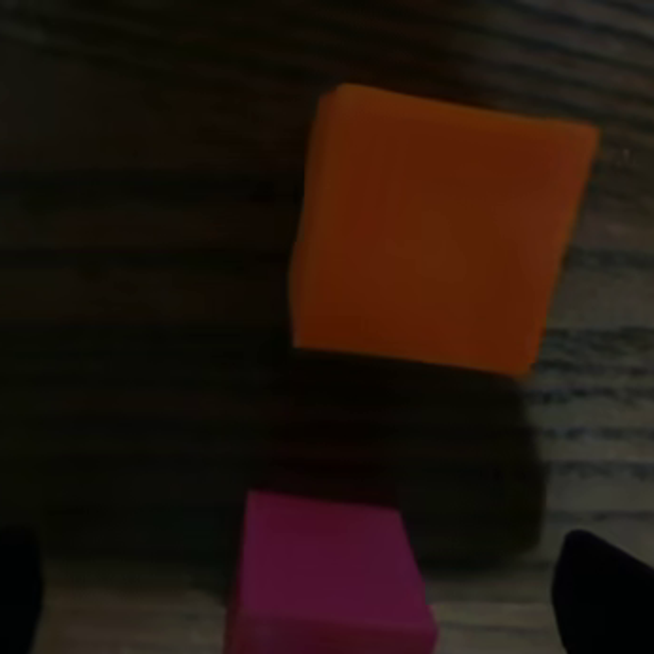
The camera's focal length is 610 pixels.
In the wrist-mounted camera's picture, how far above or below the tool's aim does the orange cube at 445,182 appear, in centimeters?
up: 6.3cm
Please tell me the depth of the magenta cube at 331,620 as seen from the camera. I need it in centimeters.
around 7.8cm
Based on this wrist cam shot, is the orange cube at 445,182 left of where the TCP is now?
no
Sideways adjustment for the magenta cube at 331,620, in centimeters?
right: 0.6cm
